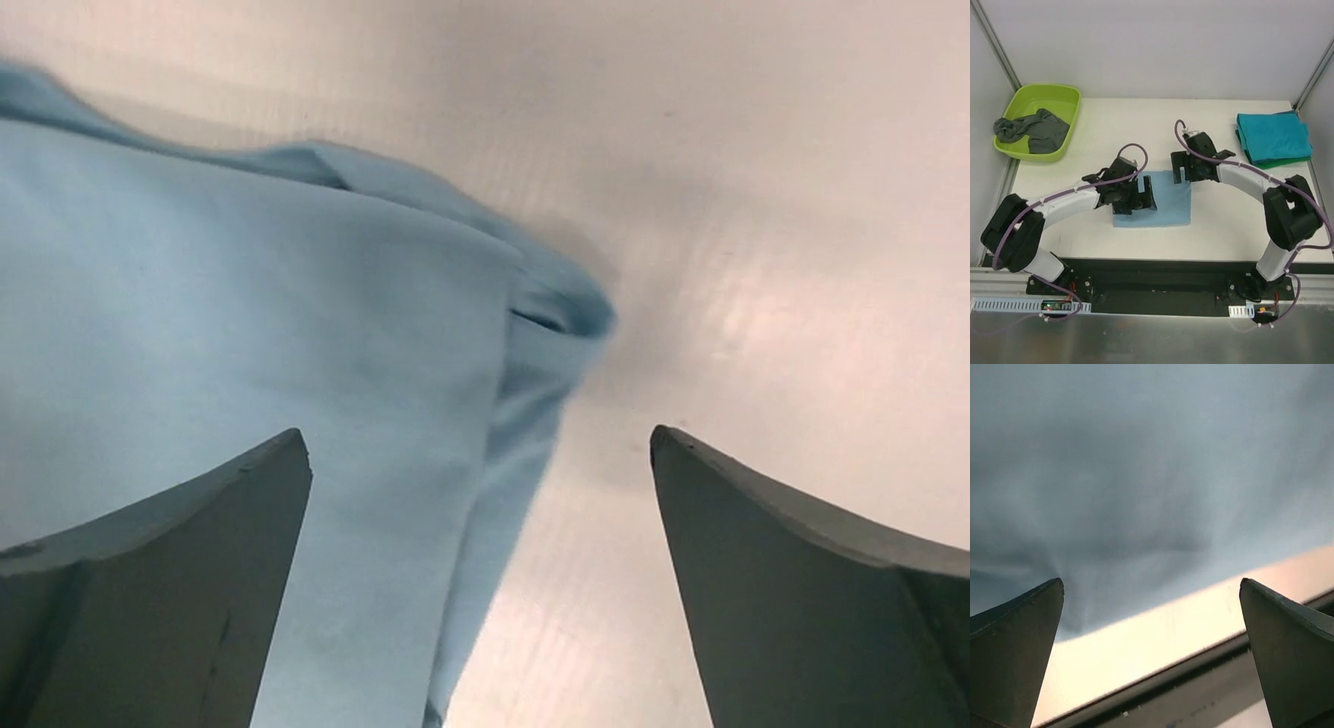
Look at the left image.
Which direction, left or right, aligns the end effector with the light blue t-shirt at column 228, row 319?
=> left
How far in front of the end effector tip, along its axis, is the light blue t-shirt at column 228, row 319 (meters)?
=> 0.061 m
